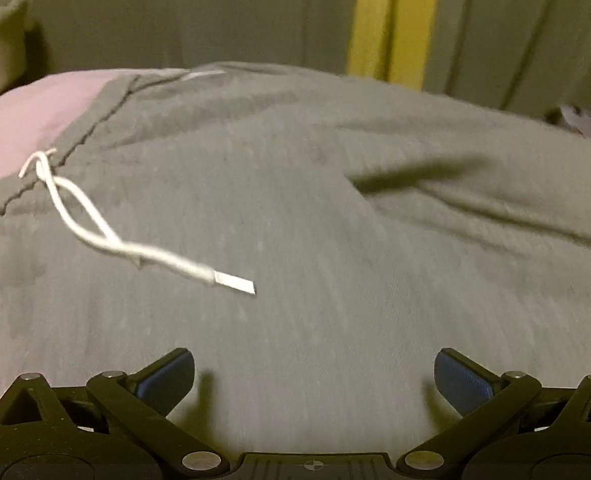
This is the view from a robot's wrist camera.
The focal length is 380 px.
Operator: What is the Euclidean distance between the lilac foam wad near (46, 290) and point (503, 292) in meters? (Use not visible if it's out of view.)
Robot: not visible
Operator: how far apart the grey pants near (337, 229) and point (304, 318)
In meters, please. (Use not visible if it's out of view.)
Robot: about 0.058 m
